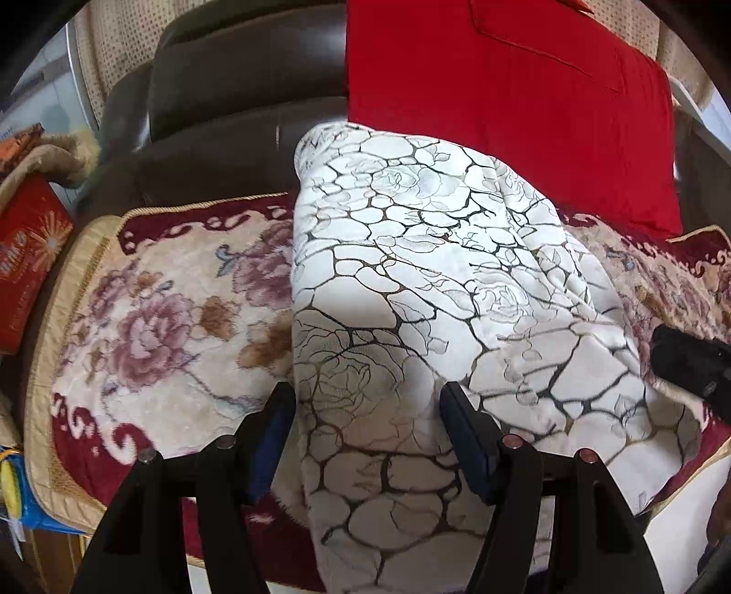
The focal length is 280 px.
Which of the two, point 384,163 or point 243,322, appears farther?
point 243,322

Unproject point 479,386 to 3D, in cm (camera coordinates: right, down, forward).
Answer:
(5.4, 3.3, 12.0)

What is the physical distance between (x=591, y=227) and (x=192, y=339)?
55.4cm

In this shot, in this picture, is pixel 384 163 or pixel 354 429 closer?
pixel 354 429

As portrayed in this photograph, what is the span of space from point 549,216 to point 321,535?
247 millimetres

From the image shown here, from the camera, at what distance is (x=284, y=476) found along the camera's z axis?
0.577 feet

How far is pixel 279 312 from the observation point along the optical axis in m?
0.26

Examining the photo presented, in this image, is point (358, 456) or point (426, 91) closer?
point (358, 456)

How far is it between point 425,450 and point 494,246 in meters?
0.14

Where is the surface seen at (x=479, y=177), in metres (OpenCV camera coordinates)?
(0.089, -0.106, 0.186)

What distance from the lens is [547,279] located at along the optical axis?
15.7 centimetres

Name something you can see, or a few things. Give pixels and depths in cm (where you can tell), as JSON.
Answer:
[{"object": "red cushion", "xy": [525, 114], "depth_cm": 34.4}, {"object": "floral blanket", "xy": [160, 297], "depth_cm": 28.3}, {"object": "red box", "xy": [27, 260]}, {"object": "white garment", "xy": [434, 273], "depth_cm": 15.4}]

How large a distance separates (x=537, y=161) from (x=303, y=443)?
543mm

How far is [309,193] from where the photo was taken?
0.20 meters

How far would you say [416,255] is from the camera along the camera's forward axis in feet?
0.53

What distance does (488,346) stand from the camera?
0.13 meters

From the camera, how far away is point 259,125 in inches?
14.54

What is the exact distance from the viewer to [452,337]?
0.13 m
